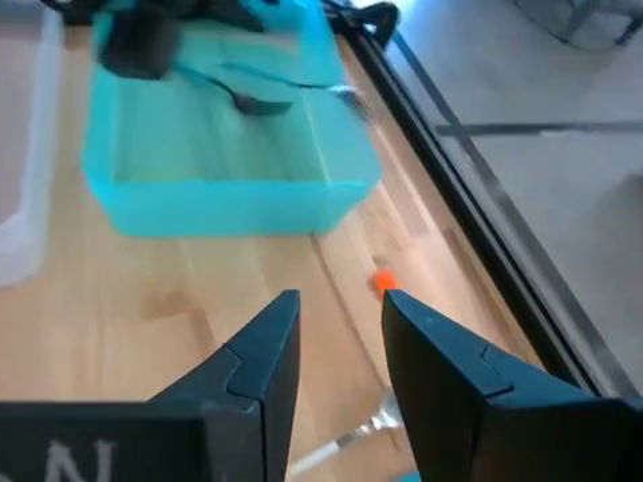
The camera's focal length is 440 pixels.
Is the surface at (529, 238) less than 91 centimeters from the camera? Nope.
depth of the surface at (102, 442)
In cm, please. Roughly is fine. 3 centimeters.
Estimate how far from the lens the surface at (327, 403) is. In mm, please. 269 millimeters.
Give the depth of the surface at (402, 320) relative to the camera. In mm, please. 92 millimeters.
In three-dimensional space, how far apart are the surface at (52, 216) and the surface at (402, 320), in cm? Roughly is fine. 28 centimeters.
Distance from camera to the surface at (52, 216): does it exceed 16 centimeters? Yep.
